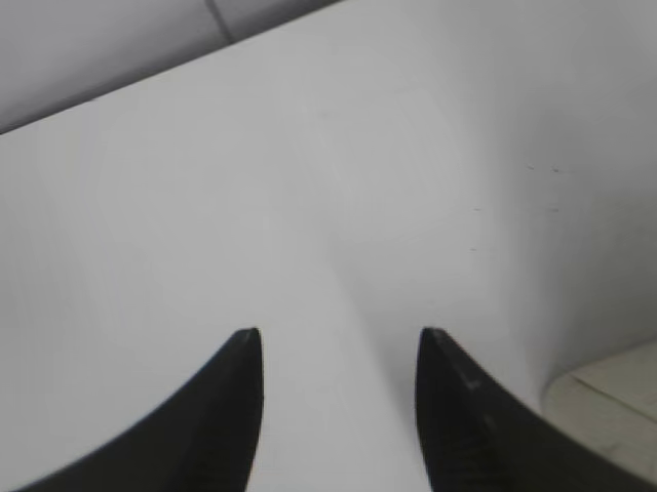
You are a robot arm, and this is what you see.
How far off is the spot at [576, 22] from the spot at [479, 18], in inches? Close to 3.0 in.
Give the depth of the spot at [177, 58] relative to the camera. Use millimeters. The spot at [177, 58] sits about 456 mm away.
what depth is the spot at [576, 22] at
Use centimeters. Depth: 41.5 cm.
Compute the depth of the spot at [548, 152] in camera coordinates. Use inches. Close to 15.8 in.
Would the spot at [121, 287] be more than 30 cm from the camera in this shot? yes
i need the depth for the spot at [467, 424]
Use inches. About 3.3 in from the camera.
